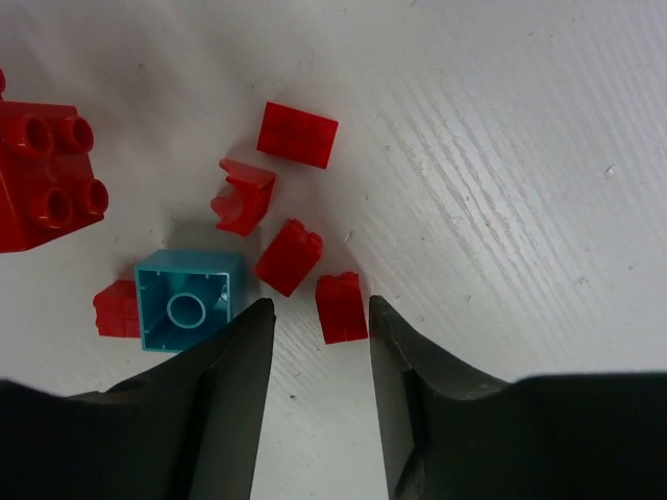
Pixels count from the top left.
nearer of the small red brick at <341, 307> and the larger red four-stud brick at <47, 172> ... larger red four-stud brick
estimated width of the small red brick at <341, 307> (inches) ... 0.6
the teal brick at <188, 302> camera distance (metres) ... 0.142
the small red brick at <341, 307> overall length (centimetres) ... 2.4
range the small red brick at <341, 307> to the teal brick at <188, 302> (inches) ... 2.1
